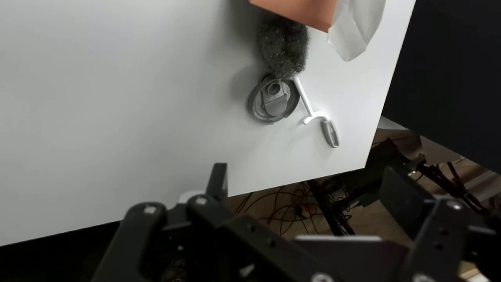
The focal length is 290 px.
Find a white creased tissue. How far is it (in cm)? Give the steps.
Location: (357, 13)
Edge pixels: (332, 20), (374, 33)
Span in pixels = sqrt((374 - 332)^2 + (33 - 20)^2) = 44 px
True span ≈ 3.1 cm
Depth = focal length * true span / span in pixels = 290 * 3.1 / 44 = 20.4 cm
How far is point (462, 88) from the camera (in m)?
0.56
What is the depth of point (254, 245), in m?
0.08
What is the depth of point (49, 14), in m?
0.34
